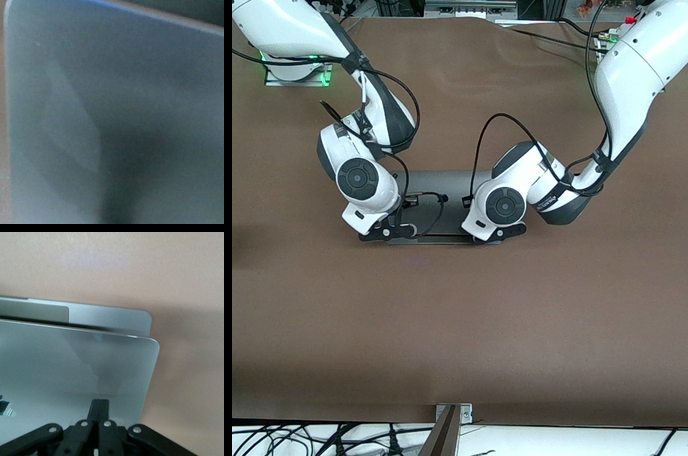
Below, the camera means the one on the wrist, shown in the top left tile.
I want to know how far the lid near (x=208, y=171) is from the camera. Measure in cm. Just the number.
13.4
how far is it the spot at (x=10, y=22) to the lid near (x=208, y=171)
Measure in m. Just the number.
0.082
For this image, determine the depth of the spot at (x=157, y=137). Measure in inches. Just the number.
5.1
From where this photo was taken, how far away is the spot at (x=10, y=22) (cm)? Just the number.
11.6
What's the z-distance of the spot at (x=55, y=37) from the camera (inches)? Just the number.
4.6
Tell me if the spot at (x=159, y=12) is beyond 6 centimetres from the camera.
Yes
